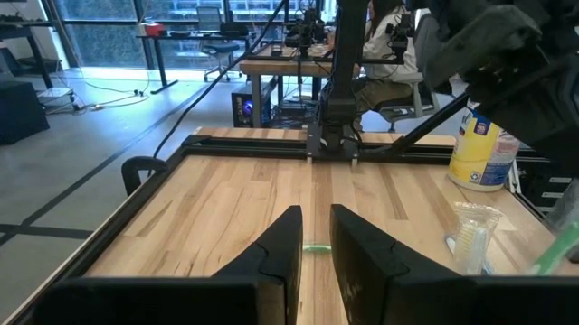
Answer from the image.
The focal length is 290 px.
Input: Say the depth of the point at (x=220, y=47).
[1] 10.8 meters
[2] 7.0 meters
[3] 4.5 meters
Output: 3
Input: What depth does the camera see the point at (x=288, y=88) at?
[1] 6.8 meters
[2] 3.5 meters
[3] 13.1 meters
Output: 2
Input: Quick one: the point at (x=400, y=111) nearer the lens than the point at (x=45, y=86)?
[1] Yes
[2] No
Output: 1
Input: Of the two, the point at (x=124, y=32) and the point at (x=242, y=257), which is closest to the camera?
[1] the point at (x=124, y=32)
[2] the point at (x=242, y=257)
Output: 2
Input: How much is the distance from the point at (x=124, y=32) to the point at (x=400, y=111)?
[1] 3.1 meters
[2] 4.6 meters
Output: 2
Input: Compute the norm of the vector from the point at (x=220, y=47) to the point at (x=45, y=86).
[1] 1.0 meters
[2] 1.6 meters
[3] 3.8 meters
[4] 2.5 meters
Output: 4
